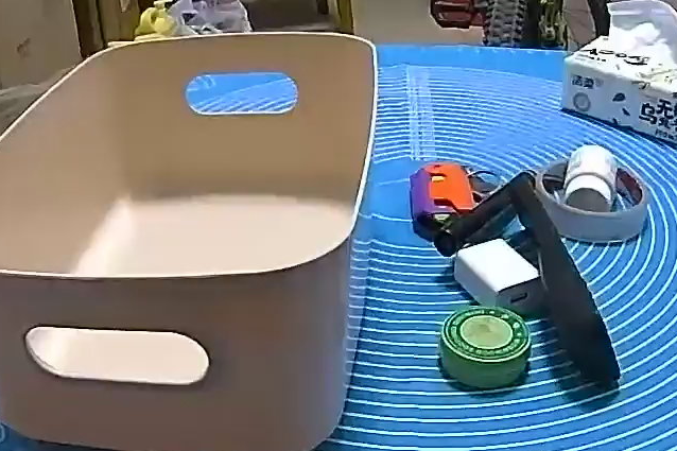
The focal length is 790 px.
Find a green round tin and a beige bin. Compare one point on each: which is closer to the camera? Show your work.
Green round tin: pixel (482, 343), depth ≈ 40.0 cm
Beige bin: pixel (156, 245), depth ≈ 53.2 cm
Comparison: 40.0 < 53.2
Closer to the camera: green round tin
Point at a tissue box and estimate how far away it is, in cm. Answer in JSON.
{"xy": [644, 97], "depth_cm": 60.5}
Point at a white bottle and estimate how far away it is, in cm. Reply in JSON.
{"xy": [588, 176], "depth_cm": 50.6}
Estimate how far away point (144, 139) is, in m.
0.567
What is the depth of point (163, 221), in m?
0.556
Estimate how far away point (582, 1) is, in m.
1.608
